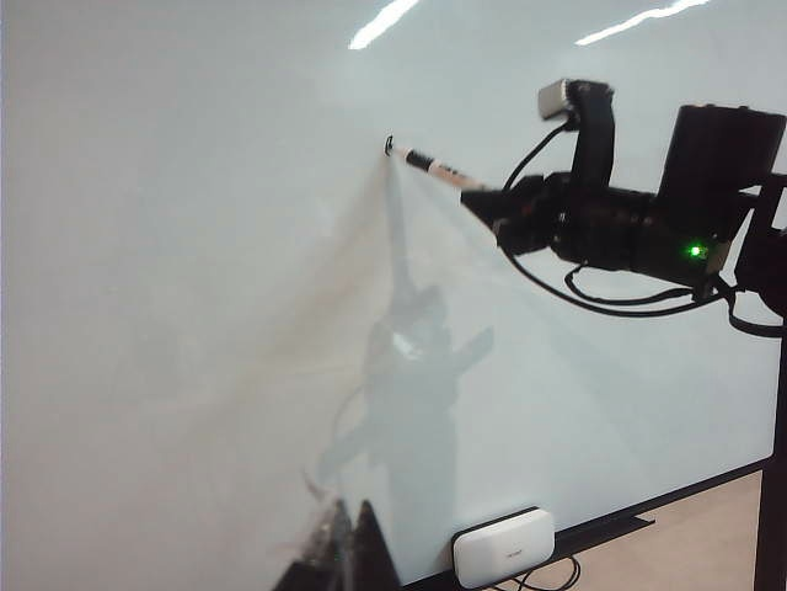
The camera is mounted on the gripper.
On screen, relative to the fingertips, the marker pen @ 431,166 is higher.
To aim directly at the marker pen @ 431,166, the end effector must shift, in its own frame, down.
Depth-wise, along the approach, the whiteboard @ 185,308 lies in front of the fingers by 35.5 centimeters.
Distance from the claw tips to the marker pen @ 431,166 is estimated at 44.6 centimeters.
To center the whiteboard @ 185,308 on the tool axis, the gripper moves 18.5 centimeters to the left and 16.5 centimeters down.
